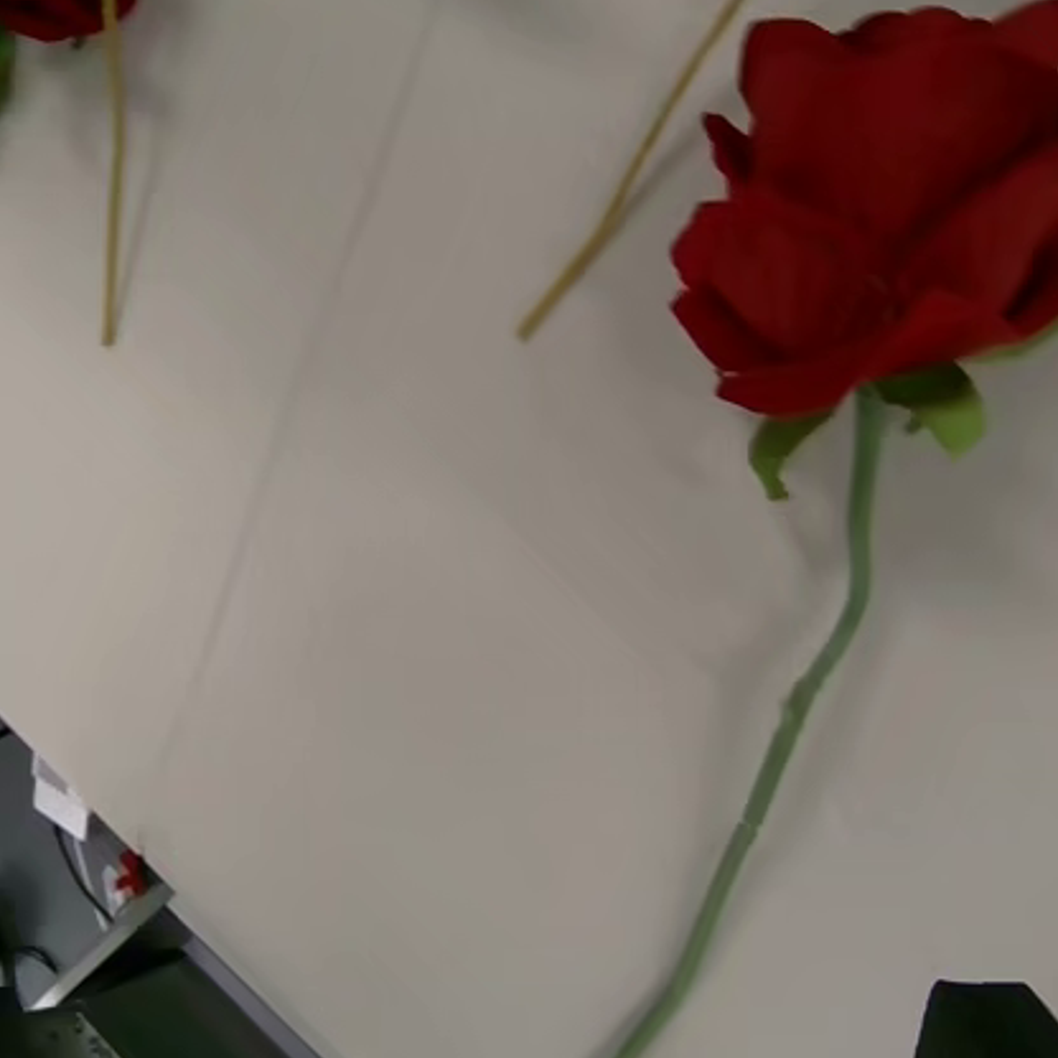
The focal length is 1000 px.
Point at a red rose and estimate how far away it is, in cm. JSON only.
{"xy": [876, 199], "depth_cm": 16.4}
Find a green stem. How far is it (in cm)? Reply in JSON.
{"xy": [855, 606], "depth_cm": 23.0}
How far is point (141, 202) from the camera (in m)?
0.341
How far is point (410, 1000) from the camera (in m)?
0.330
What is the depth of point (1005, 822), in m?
0.227
